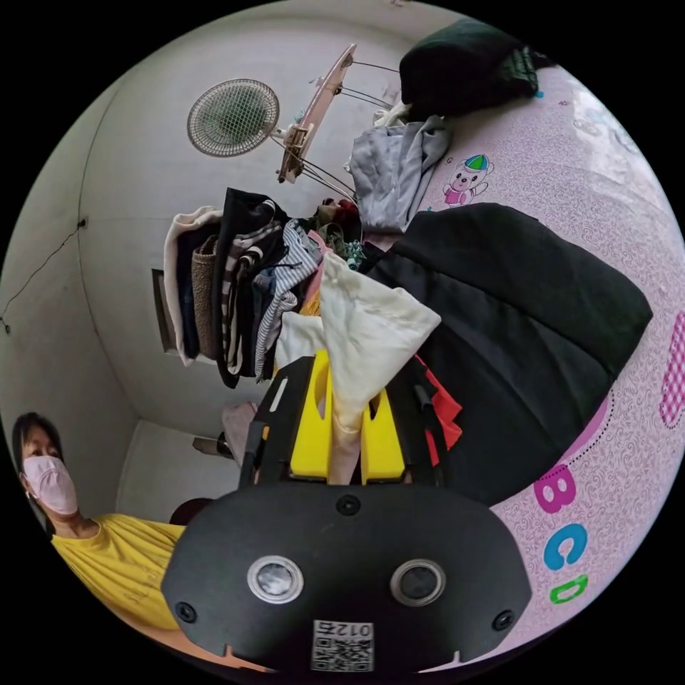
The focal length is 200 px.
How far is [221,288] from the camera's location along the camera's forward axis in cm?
34.8

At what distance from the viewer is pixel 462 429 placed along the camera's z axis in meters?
0.149

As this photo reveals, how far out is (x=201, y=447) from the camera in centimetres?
207.4

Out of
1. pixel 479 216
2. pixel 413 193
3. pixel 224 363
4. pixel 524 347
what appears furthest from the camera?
pixel 224 363

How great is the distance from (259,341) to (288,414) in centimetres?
38.8

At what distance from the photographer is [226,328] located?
1.348 ft

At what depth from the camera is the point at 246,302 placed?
0.359m

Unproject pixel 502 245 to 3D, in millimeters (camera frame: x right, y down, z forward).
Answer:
(142, -94, 134)

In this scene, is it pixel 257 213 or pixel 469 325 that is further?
pixel 257 213

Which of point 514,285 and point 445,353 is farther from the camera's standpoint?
point 445,353

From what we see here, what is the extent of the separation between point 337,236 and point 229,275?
0.317 m

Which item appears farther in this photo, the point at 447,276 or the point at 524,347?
the point at 447,276

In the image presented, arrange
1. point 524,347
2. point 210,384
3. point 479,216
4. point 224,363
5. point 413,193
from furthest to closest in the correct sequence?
1. point 210,384
2. point 224,363
3. point 413,193
4. point 479,216
5. point 524,347

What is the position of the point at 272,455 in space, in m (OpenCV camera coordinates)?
(-0.025, 0.036, 0.061)

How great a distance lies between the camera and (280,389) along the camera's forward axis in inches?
3.49

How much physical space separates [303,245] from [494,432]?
1.352 ft

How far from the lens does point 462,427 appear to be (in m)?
0.149

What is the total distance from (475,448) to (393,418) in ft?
0.397

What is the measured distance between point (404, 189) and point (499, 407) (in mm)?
435

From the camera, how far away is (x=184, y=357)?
472 mm

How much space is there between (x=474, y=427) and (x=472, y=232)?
0.193 metres

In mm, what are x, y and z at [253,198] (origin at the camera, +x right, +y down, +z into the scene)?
(-192, -316, 324)

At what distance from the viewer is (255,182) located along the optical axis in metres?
0.870
